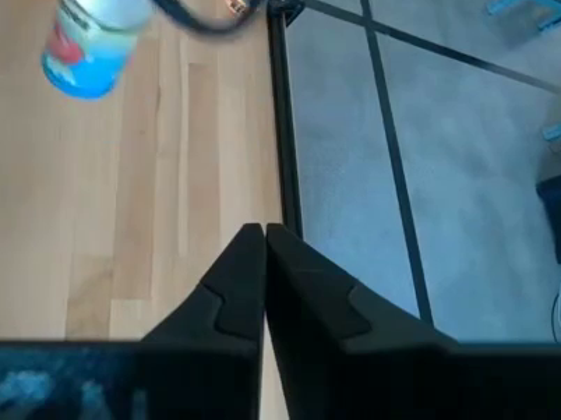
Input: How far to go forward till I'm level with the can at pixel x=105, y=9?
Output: ~24.0 centimetres
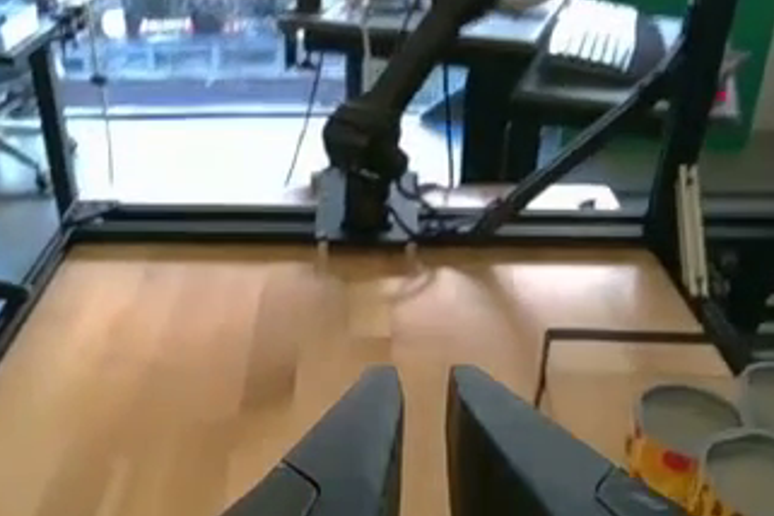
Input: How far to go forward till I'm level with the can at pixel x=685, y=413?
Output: ~28.9 centimetres
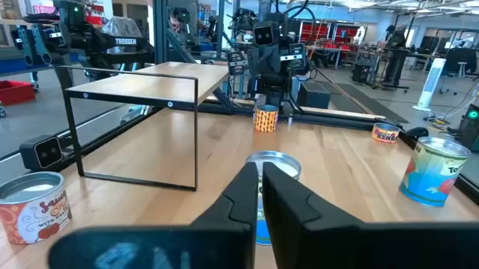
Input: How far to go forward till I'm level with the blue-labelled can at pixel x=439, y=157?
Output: ~23.6 centimetres
